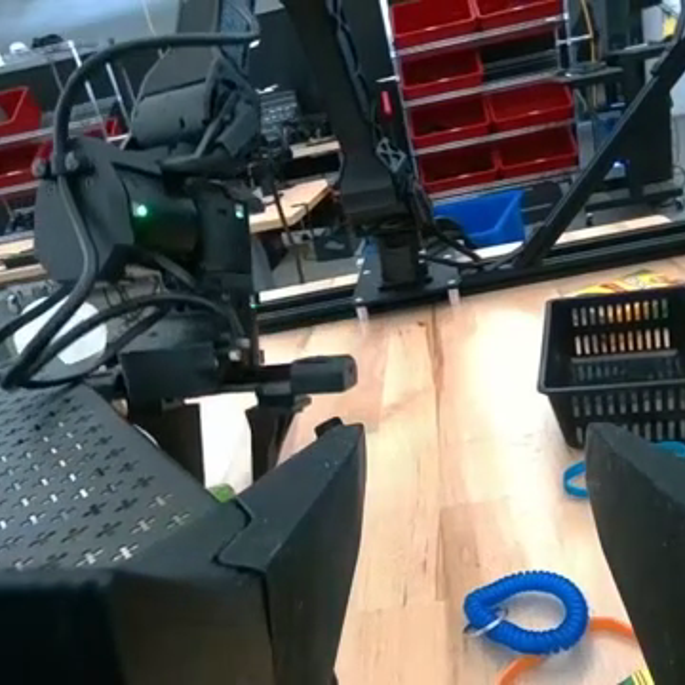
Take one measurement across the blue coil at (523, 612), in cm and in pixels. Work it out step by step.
True size ≈ 5.6 cm
Edges: (465, 612), (587, 612)
Size in the image = 587 − 465 = 122 px
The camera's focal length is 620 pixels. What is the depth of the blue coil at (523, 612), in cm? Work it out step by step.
Depth = focal length × true size / size in the image = 620 × 5.6 / 122 = 28.5 cm
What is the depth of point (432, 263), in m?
0.757
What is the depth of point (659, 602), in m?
0.080
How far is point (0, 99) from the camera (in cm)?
404.9
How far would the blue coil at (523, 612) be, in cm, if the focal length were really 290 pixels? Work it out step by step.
Depth = focal length × true size / size in the image = 290 × 5.6 / 122 = 13.3 cm
